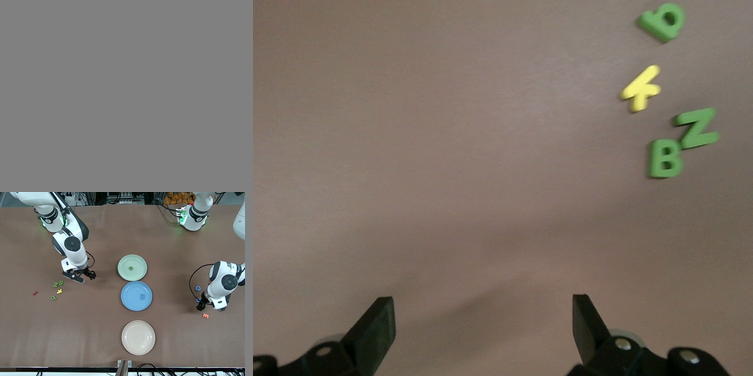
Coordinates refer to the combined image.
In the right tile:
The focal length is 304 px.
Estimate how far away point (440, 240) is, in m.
0.244
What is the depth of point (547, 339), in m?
0.258
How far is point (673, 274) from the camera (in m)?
0.264
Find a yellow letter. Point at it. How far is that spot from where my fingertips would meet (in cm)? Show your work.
Where the fingertips would meet: pixel (484, 299), depth ≈ 16.4 cm
Yellow letter: pixel (641, 88), depth ≈ 24.2 cm
Ahead = object depth − fingertip depth = 24.2 − 16.4 = 7.8 cm
Right of the fingertips ≈ 12.1 cm
Down from the fingertips ≈ -14.1 cm
Distance = √(ahead² + right² + down²) = √(7.8² + 12.1² + (-14.1)²) = 20.2 cm
